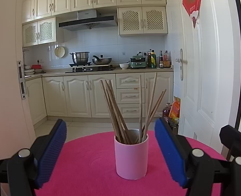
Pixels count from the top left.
1. Given the open white door located at (225, 62) and the pink cup located at (131, 156), return the one farther from the camera.
[A] the pink cup
[B] the open white door
B
2. Depth reading at the spot at pixel (142, 43)?
[A] 4.23 meters
[B] 7.25 meters
[C] 2.47 meters
C
3. Does the camera see the spot at pixel (186, 107) at a greater distance than the spot at pixel (63, 159)?
[A] Yes
[B] No
A
